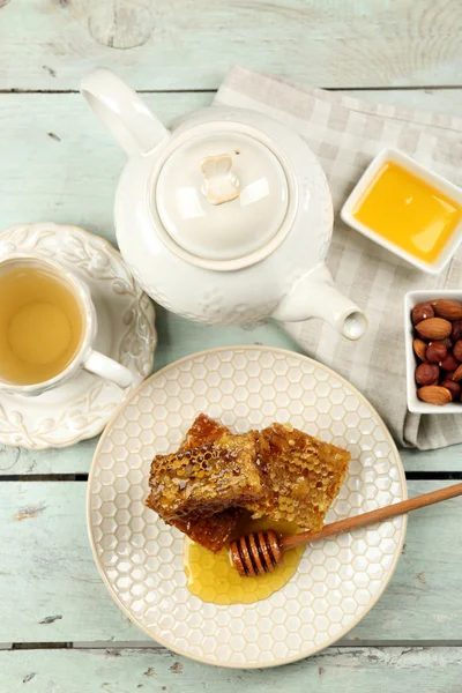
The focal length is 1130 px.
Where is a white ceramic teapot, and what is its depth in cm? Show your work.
Pixel: (222, 214)
Endpoints: (83, 80), (356, 338)
Size in the image = sqrt((356 - 83)^2 + (338 - 80)^2) = 376 px
Physical size ≈ 22.4 cm
Distance = focal length * physical size / size in the image = 1130 * 22.4 / 376 = 67.3 cm
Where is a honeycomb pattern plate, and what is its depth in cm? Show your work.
Pixel: (159, 545)
Endpoints: (231, 349), (256, 665)
Size in the image = sqrt((256 - 231)^2 + (665 - 349)^2) = 317 px
Physical size ≈ 23.3 cm
Distance = focal length * physical size / size in the image = 1130 * 23.3 / 317 = 83.1 cm
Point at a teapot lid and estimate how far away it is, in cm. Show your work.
Pixel: (222, 199)
Endpoints: (209, 128), (236, 268)
Size in the image = sqrt((236 - 209)^2 + (268 - 128)^2) = 143 px
Physical size ≈ 8.4 cm
Distance = focal length * physical size / size in the image = 1130 * 8.4 / 143 = 66.4 cm
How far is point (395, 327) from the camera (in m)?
0.849
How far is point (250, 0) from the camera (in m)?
0.870
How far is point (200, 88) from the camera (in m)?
0.871
